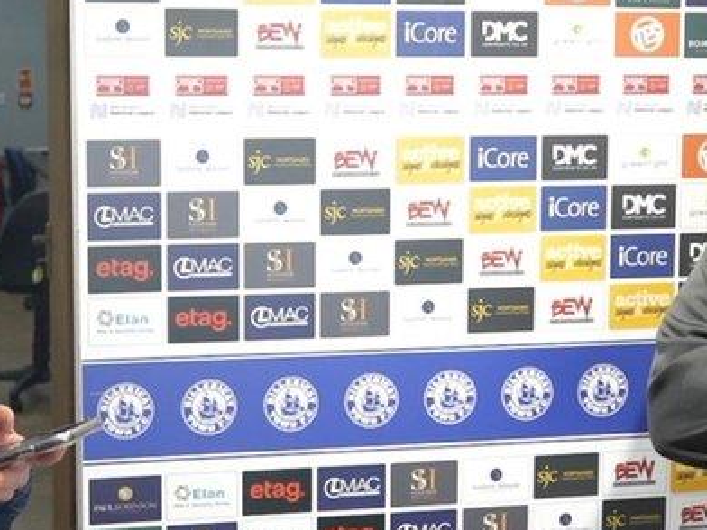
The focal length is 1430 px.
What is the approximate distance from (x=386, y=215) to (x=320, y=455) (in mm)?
423

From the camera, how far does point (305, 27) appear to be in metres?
2.35

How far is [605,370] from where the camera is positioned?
2.55 meters

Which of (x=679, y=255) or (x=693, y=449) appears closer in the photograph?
(x=693, y=449)

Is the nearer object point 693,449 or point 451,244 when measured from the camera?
point 693,449

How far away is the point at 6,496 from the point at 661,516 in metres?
1.42

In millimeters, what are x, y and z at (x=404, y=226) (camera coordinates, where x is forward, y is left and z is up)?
(2420, -86, 66)

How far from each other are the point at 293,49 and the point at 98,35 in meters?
0.32

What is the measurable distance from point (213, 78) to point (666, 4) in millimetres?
810

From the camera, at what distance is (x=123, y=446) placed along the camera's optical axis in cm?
233

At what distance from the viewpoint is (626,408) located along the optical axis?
2.56 metres

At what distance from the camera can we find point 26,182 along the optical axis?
848 cm

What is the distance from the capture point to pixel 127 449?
92.0 inches

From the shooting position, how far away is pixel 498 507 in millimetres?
2520

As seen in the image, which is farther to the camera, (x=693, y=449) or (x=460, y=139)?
(x=460, y=139)

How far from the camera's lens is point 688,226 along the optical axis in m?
2.57

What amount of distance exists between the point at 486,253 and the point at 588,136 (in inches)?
10.8

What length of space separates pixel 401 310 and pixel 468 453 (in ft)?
0.92

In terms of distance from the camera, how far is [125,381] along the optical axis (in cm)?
232

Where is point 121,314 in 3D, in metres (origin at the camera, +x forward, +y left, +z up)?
(2.32, 0.38, -0.08)

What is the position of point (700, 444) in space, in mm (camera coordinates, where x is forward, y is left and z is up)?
(1747, -418, -217)
